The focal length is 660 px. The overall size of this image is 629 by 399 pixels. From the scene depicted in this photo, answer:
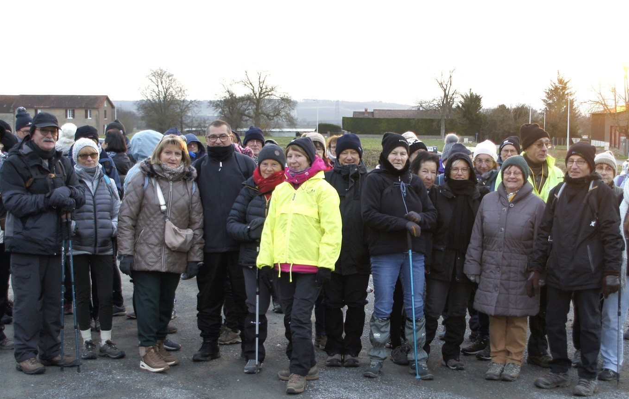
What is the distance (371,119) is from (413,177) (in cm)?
7250

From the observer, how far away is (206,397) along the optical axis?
16.7 feet

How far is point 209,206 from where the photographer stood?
5.98 meters

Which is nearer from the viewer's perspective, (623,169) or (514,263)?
(514,263)

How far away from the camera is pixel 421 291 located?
562cm

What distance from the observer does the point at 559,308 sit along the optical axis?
532 cm

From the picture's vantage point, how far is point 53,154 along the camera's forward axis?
5771 millimetres

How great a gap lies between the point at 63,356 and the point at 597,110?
163 feet

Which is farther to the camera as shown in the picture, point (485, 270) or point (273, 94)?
point (273, 94)

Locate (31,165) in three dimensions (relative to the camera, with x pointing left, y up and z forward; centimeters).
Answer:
(237, 28, 564)

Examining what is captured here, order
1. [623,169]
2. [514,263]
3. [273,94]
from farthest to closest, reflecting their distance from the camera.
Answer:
[273,94]
[623,169]
[514,263]

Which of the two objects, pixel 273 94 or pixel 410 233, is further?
pixel 273 94

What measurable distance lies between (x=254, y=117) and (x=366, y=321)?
197 ft

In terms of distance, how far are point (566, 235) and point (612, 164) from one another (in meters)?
1.13

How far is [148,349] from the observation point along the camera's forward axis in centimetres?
572

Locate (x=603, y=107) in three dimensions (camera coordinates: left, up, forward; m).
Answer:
(-19.38, 6.14, 43.52)

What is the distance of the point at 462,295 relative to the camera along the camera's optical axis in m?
5.77

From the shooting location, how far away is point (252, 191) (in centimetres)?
581

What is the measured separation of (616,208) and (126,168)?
5.66 meters

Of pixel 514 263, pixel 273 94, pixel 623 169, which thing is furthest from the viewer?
pixel 273 94

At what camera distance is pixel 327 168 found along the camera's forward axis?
6.18 m

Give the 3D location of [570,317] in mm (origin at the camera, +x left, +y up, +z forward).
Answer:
(-3058, -1411, 7709)

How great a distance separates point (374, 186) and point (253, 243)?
45.3 inches
